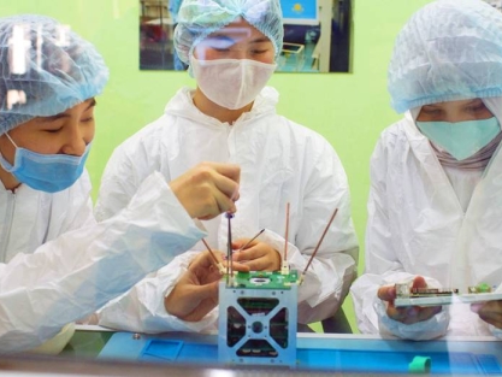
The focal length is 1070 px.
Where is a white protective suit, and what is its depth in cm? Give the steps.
Pixel: (259, 204)
Endpoints: (102, 184), (350, 218)
Span in pixels = √((350 − 102)² + (218 − 184)²) = 250 px
True span ≈ 40.1 cm
Depth = focal length × true span ÷ span in pixels = 1070 × 40.1 ÷ 250 = 171.6 cm
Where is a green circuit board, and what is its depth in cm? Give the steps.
Pixel: (265, 280)
Endpoints: (234, 280), (297, 280)
Span in pixels = 297 − 234 = 63 px
True span ≈ 9.3 cm
Depth = focal length × true span ÷ span in pixels = 1070 × 9.3 ÷ 63 = 158.0 cm
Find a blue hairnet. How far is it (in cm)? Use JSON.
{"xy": [39, 81], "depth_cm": 156.6}
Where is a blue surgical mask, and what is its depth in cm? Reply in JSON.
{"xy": [45, 168], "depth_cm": 160.9}
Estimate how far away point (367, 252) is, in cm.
184.9
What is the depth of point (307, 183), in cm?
176.4
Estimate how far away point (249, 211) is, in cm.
168.1
